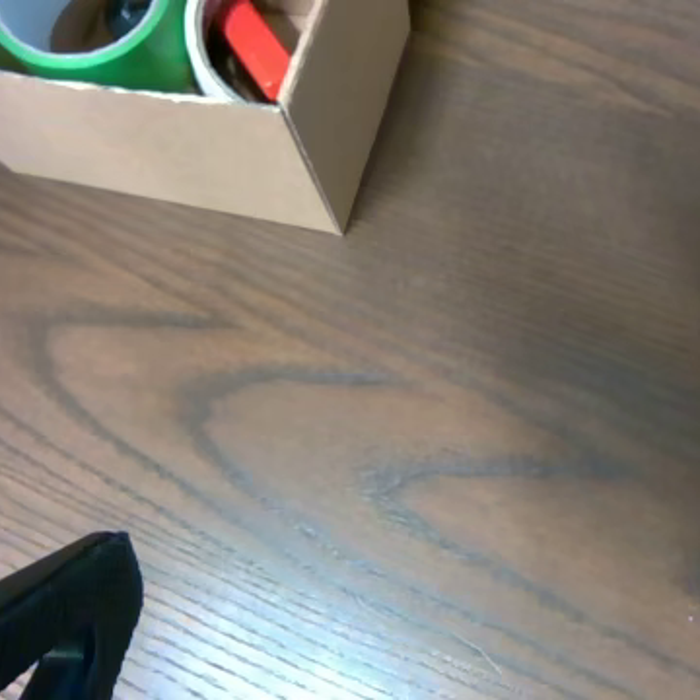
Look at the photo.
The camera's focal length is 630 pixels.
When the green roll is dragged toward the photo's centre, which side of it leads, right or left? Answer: right
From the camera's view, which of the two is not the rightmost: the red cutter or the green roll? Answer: the green roll
